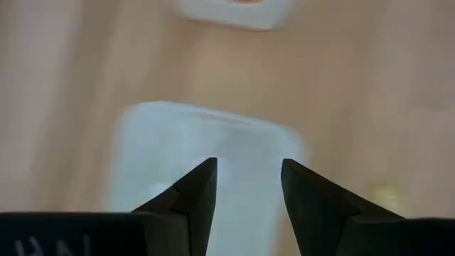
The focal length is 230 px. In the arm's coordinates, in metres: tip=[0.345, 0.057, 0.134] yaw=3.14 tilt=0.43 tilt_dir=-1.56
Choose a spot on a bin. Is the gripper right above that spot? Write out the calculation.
Bin: at (178, 142)
Where the gripper would land: (240, 159)
Offset right in the image ≈ -0.068 m
Offset up in the image ≈ 0.018 m
Image right, in the arm's axes = (cos(yaw), sin(yaw)) = (cos(3.14), sin(3.14)) = (-1.000, 0.002)
Image up, in the arm's axes = (-sin(yaw), cos(yaw)) = (-0.002, -1.000)
Move = offset right × image right + offset up × image up = -0.068 × (-1.000, 0.002) + 0.018 × (-0.002, -1.000) = (0.068, -0.018) m
Goal = tip + move = (0.345, 0.057) + (0.068, -0.018) = (0.413, 0.039) m
Length of the move = √(0.068² + (-0.018)²) = 0.070 m
Lined up (within 0.02 m)? 0.070 ≥ 0.02, so no
